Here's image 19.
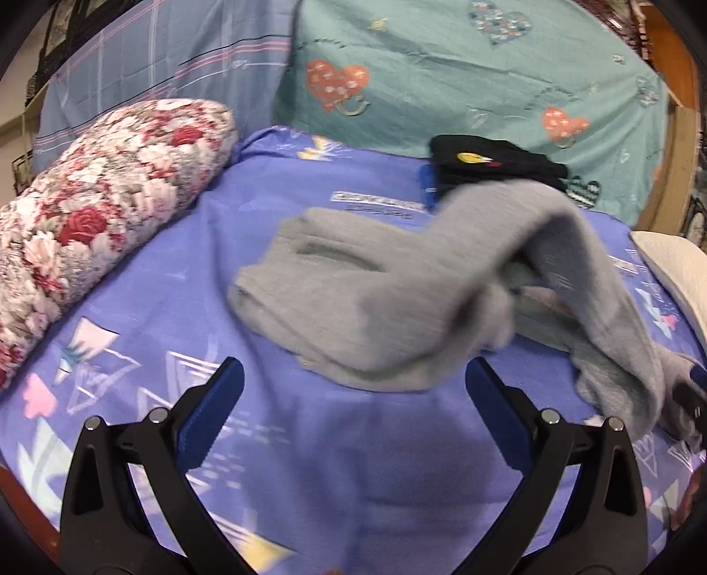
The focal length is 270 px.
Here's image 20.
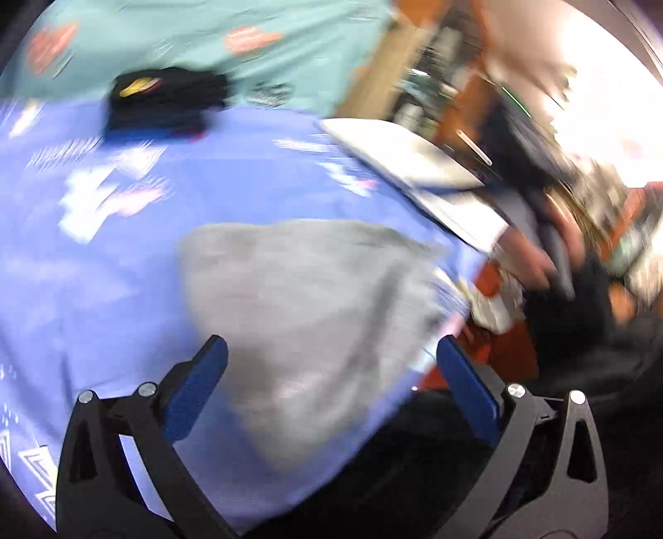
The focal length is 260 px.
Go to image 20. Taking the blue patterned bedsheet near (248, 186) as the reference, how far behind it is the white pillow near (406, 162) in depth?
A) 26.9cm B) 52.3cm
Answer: A
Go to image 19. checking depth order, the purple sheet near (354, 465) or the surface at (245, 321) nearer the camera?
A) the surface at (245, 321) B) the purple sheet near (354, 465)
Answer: B
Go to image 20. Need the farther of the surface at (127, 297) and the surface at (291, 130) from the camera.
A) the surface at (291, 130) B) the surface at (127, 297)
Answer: A
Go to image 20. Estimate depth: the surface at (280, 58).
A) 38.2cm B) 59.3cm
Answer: B
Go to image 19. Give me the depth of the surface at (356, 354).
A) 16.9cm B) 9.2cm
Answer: A
